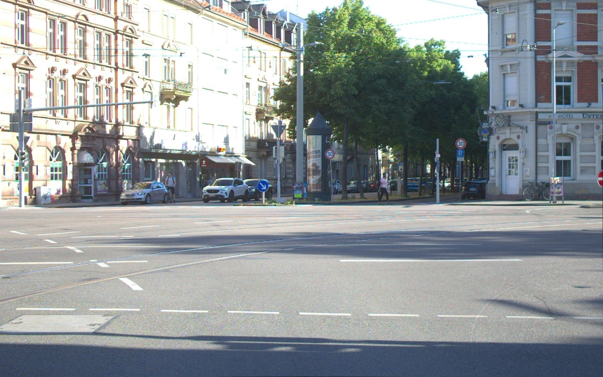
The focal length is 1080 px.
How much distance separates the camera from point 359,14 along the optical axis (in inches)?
2748

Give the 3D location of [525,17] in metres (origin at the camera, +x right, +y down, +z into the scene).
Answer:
(12.28, -8.98, 58.32)

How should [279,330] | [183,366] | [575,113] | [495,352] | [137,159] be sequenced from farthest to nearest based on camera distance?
[137,159], [575,113], [279,330], [495,352], [183,366]

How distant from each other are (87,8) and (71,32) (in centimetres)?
250

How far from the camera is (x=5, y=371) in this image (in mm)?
7676

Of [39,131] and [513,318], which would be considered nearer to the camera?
[513,318]

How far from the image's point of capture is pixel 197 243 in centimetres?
2041

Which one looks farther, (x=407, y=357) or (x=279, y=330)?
(x=279, y=330)

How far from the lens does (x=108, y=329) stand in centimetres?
955

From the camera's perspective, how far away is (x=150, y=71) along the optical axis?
77036 mm

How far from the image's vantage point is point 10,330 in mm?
9446

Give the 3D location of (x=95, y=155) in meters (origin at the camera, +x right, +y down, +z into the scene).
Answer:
(-12.98, -1.81, 68.40)

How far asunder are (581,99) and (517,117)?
3.51 meters

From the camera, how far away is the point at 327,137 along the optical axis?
6501 centimetres

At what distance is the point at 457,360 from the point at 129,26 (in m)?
67.6

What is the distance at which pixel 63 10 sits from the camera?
65.4m

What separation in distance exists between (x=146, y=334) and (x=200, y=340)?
1.97 feet

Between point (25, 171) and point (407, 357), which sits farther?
point (25, 171)

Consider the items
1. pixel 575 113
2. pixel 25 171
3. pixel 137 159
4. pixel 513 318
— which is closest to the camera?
pixel 513 318

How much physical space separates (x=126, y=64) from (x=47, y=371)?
67.1 m

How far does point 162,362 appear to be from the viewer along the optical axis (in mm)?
8288

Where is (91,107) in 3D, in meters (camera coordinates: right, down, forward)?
(-13.47, -4.93, 69.62)

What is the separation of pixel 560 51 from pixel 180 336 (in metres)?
51.1
